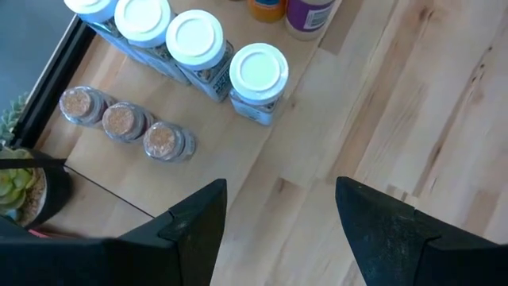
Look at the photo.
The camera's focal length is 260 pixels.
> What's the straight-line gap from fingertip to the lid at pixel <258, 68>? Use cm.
11.3 cm.
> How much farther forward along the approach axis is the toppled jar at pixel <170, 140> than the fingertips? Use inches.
5.1 in.
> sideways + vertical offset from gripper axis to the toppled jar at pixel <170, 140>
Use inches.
Left 3.6 in, down 0.9 in.
